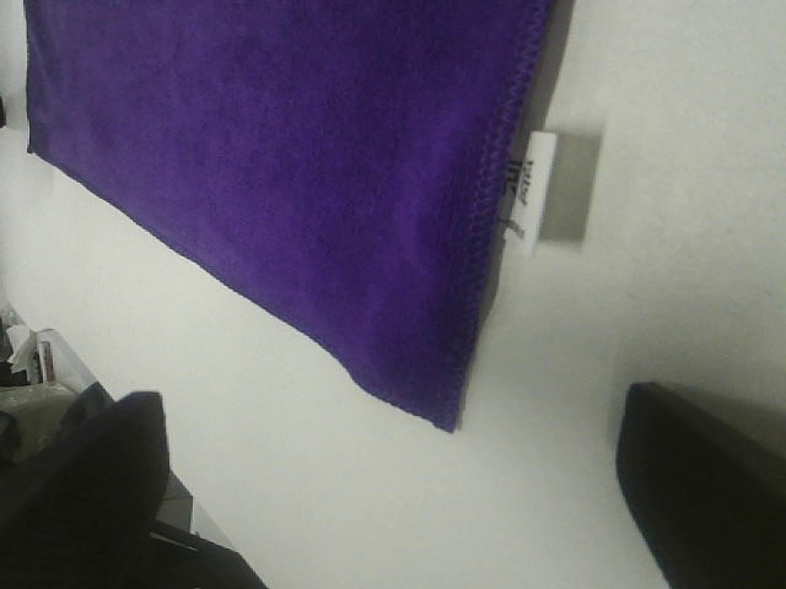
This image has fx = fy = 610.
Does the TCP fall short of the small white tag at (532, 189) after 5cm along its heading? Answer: Nope
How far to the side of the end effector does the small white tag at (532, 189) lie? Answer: Right 0.030m
